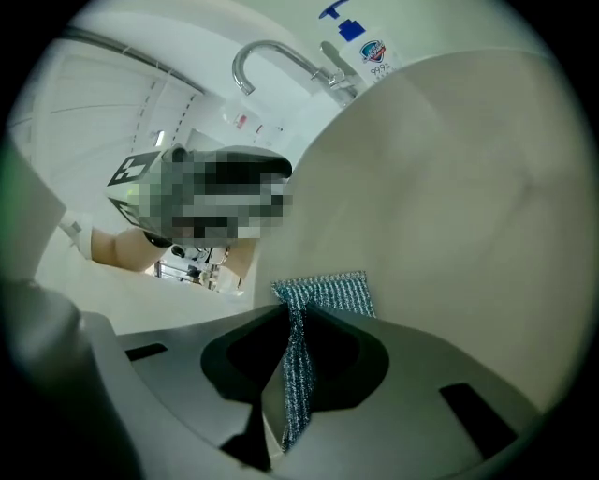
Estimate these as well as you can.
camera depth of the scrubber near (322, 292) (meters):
0.10
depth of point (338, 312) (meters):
0.07
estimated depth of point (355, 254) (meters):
0.11
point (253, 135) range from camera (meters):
1.32
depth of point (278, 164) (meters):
0.13
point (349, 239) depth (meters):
0.11
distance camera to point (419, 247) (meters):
0.09
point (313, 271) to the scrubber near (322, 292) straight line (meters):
0.02
